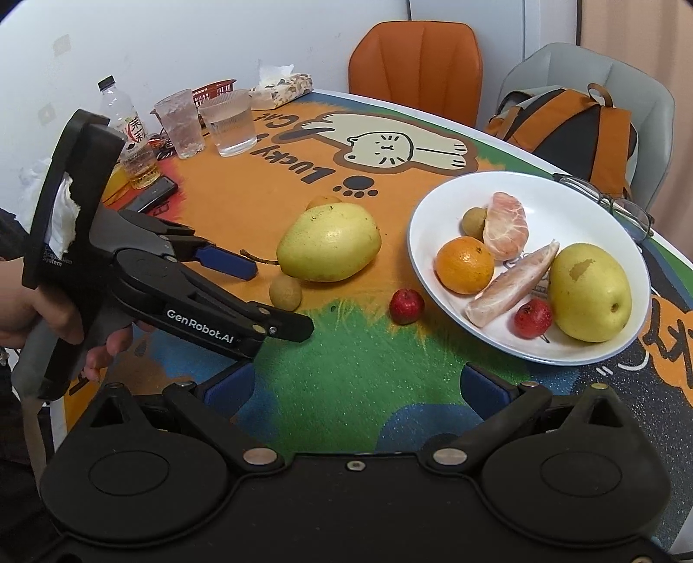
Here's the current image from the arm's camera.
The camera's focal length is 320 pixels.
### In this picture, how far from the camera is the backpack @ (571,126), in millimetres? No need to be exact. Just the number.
481

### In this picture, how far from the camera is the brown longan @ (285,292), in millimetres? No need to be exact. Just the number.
237

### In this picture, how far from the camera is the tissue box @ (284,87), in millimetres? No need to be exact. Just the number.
618

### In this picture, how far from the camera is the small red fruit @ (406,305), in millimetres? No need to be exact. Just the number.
218

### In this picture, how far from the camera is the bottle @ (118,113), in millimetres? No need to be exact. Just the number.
373

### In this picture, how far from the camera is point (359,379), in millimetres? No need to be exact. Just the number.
206

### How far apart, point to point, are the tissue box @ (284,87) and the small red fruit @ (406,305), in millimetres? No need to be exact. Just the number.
642

